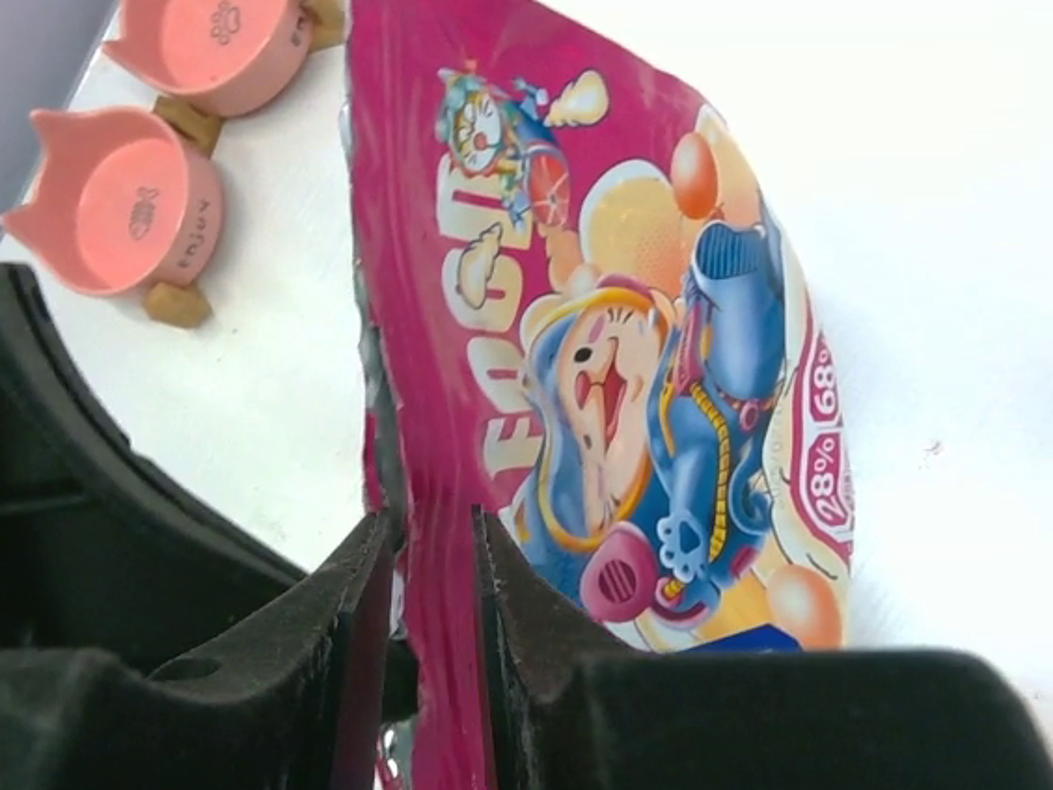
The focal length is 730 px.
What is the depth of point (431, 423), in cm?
16.2
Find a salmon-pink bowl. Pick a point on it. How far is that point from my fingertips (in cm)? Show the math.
Where the fingertips would meet: pixel (431, 529), depth ≈ 14.9 cm
Salmon-pink bowl: pixel (123, 213), depth ≈ 51.0 cm
Ahead = object depth − fingertip depth = 51.0 − 14.9 = 36.1 cm
Right of the fingertips ≈ -23.1 cm
Down from the fingertips ≈ -17.3 cm
Distance = √(ahead² + right² + down²) = √(36.1² + (-23.1)² + (-17.3)²) = 46.2 cm
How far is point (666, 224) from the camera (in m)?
0.22
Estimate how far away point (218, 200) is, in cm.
49.2
